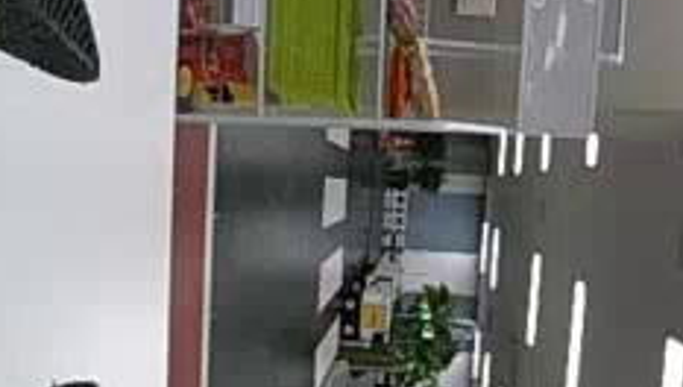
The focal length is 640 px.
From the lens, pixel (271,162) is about 4.235 metres away.
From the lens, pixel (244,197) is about 3.668 metres away.
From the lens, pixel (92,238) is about 0.437 metres away.
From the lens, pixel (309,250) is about 5.679 metres away.
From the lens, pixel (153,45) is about 0.518 metres away.
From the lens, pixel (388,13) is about 1.466 metres away.
